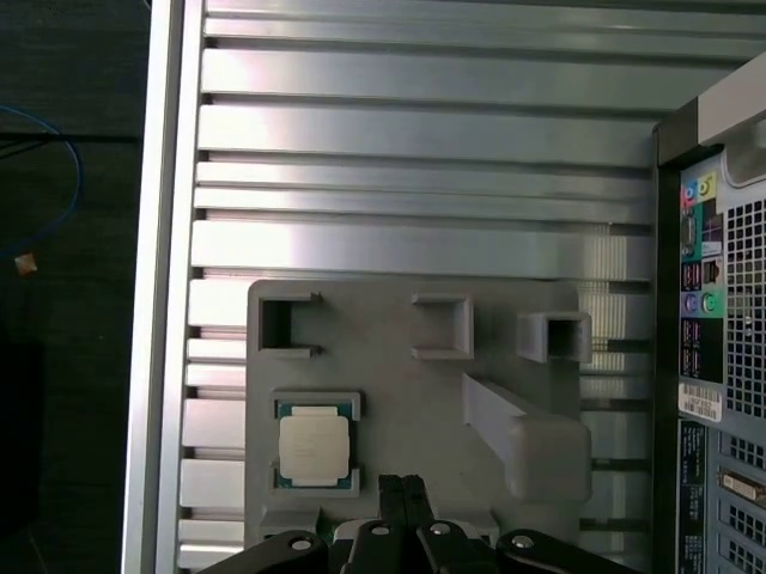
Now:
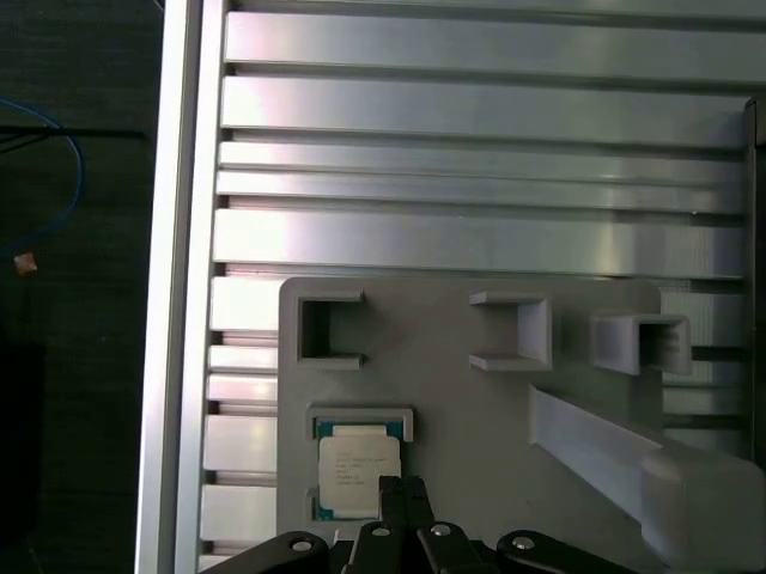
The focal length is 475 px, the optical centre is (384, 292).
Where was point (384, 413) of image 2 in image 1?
[336, 396]
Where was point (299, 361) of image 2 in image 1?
[260, 352]
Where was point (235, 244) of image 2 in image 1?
[211, 251]
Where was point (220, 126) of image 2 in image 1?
[198, 148]
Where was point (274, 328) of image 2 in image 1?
[244, 323]
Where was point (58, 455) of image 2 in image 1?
[57, 448]
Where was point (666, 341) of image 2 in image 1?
[574, 335]
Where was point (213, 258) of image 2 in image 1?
[191, 263]
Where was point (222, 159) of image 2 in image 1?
[199, 177]
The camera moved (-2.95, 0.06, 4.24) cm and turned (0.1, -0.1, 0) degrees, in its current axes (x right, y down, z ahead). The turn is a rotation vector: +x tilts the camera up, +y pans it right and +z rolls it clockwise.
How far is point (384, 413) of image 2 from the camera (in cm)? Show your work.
Match in image 1: (336, 396)
Lens distortion: small
With the camera's turn undone = (336, 396) rotated by (-0.1, 0.1, 0) degrees = (337, 397)
Parallax in x = 337 - 384 = -47 px
Pixels from centre = 337 - 384 = -47 px
Depth = (focal length * move right - pixels from centre * move ahead) / parallax = (475 * (-2.95) - (-47) * 4.24) / (-47) = (-1401.25 - (-199.28)) / (-47) = -1201.97 / (-47) = 25.6 cm
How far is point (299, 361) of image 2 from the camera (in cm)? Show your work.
Match in image 1: (260, 352)
Lens distortion: small
With the camera's turn undone = (260, 352) rotated by (-0.1, 0.1, 0) degrees = (261, 353)
Parallax in x = 261 - 299 = -38 px
Pixels from centre = 261 - 384 = -123 px
Depth = (focal length * move right - pixels from centre * move ahead) / parallax = (475 * (-2.95) - (-123) * 4.24) / (-38) = (-1401.25 - (-521.52)) / (-38) = -879.73 / (-38) = 23.2 cm
